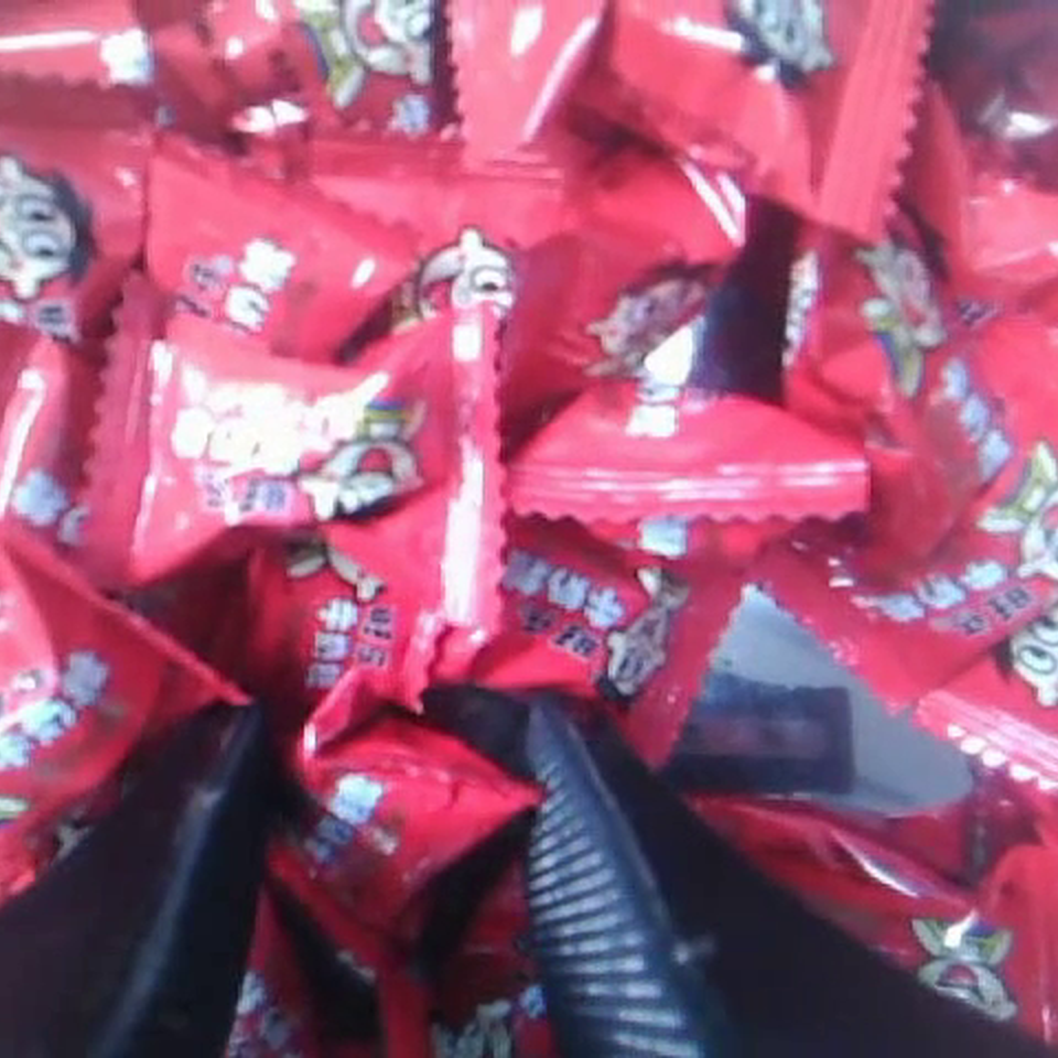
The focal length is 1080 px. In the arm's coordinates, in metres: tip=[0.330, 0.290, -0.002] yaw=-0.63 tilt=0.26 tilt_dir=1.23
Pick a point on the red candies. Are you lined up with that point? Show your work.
Red candies: at (298, 452)
Spot straight below the gripper: (397, 772)
Gap right in the picture ≈ -0.010 m
Gap up in the picture ≈ 0.036 m
Picture right, in the arm's axes = (cos(yaw), sin(yaw)) = (cos(-0.63), sin(-0.63)) = (0.808, -0.589)
Picture up, in the arm's axes = (-sin(yaw), cos(yaw)) = (0.589, 0.808)
Move = gap right × picture right + gap up × picture up = -0.010 × (0.808, -0.589) + 0.036 × (0.589, 0.808) = (0.013, 0.035) m
Goal = tip + move = (0.330, 0.290) + (0.013, 0.035) = (0.343, 0.325) m
Length of the move = √(0.013² + 0.035²) = 0.037 m
Lined up (within 0.02 m)? 0.037 ≥ 0.02, so no
